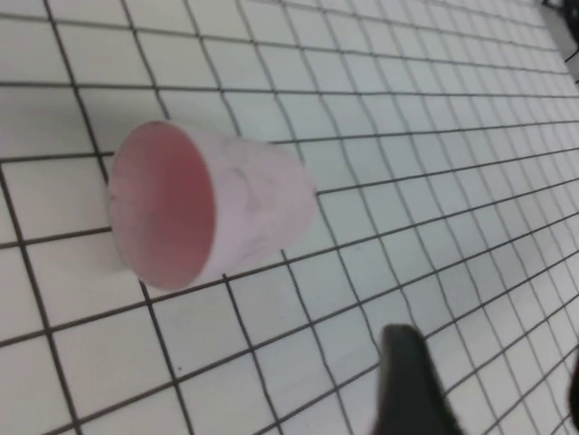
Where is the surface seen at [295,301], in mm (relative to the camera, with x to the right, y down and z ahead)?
(6, 50, 381)

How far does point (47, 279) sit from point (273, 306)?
0.478 ft

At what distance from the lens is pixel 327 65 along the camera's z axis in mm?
484

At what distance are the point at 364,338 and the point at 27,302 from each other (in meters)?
0.237

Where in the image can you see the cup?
(245,205)

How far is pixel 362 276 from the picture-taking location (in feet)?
1.405

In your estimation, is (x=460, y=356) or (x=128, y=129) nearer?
(x=128, y=129)

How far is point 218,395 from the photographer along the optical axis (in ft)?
1.051

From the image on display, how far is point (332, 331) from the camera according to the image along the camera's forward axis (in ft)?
1.286

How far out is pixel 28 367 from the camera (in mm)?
257

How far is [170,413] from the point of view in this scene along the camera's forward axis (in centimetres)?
29.6

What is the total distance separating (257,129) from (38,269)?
0.631 feet

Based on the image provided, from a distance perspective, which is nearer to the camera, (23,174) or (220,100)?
(23,174)

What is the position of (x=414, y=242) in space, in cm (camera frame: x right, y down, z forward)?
(11.3, 1.1, 48.1)

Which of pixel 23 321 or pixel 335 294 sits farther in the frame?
pixel 335 294

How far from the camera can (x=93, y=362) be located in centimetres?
27.8

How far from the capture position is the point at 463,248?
52.8cm

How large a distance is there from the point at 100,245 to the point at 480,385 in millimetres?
347
